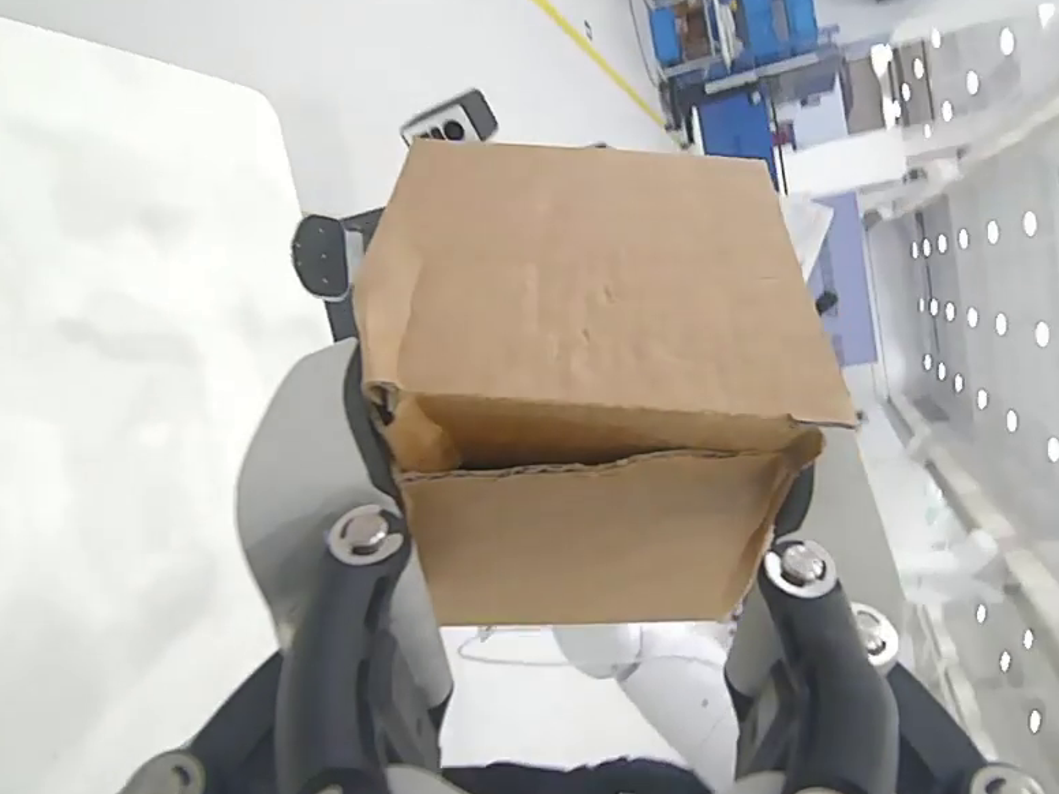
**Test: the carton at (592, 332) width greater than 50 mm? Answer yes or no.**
yes

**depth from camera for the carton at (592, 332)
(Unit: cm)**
Estimated at 10.5 cm.

